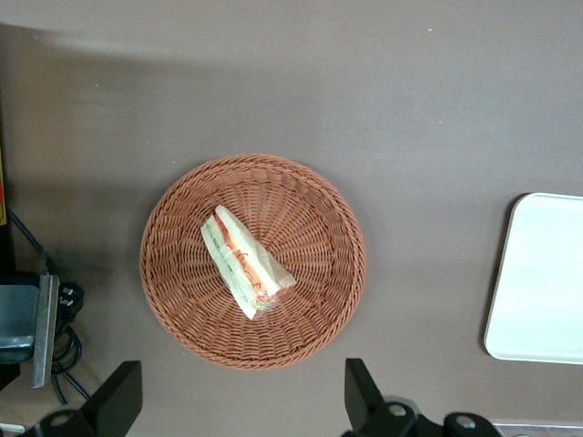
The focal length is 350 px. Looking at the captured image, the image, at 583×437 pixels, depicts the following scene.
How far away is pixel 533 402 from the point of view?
0.58 m

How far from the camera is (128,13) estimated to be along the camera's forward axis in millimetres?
448

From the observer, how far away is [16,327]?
1.439 ft

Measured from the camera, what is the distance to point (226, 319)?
0.52m

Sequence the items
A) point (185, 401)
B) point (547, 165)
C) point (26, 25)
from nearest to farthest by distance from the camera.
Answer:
point (26, 25), point (547, 165), point (185, 401)

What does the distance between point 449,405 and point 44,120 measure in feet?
2.42

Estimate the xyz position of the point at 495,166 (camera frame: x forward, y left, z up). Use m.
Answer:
(0.505, -0.289, 0.082)

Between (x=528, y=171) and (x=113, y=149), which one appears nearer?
(x=113, y=149)

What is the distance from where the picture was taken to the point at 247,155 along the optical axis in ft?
1.42

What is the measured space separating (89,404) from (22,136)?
1.647 feet

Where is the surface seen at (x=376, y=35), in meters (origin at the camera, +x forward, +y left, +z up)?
(0.466, -0.110, 0.249)

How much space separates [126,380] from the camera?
0.12 m

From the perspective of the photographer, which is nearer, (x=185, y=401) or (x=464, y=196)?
(x=464, y=196)

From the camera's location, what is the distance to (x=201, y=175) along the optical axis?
1.419ft

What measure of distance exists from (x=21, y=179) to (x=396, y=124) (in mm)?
520

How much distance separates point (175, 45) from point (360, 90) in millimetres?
251

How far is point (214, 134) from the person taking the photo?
1.573 feet

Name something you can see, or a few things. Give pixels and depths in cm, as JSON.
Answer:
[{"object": "sandwich", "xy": [244, 262], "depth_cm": 41.5}, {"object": "basket", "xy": [178, 301], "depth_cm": 49.1}]
